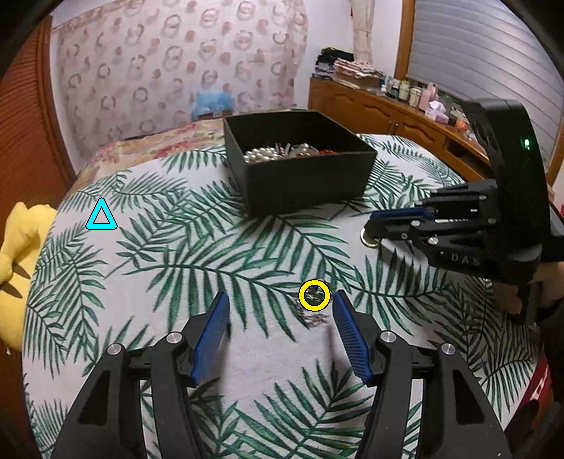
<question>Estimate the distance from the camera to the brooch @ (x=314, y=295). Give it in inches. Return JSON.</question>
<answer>{"result_in": 5.7}</answer>
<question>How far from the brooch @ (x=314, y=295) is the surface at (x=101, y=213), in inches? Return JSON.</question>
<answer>{"result_in": 9.9}</answer>
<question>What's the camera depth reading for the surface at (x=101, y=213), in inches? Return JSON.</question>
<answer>{"result_in": 7.5}</answer>
